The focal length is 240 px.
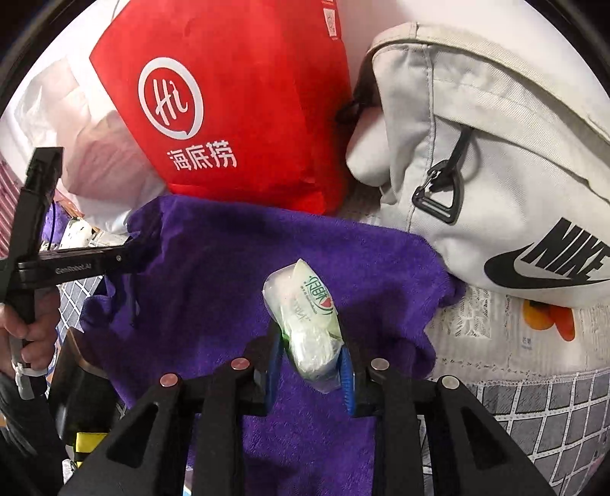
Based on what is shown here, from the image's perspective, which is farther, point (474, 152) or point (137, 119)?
point (137, 119)

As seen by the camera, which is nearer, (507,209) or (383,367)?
(383,367)

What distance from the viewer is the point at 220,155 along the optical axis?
17.6cm

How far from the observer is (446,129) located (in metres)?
0.105

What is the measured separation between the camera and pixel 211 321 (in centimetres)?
18.6

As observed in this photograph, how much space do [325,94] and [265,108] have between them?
0.049 metres

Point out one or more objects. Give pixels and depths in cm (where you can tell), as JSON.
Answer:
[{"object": "grey Nike bag", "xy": [496, 160], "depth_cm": 9.2}, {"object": "tissue pack", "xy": [305, 313], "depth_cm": 9.7}, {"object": "dark box", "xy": [82, 385]}]

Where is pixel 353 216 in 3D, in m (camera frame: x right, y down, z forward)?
(0.043, -0.043, 0.226)

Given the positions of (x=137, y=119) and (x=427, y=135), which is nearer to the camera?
(x=427, y=135)

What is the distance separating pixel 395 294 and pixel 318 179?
0.104m

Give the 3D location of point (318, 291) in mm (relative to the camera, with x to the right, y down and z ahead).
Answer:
(4, 14, 105)

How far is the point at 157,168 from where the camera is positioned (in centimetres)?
23.3

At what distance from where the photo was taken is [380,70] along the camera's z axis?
0.103 metres

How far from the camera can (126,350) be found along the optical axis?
0.175 m

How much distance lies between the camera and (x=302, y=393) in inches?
5.64

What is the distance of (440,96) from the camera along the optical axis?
0.093 m

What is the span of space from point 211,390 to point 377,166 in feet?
0.554

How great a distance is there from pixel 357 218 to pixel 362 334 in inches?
4.54
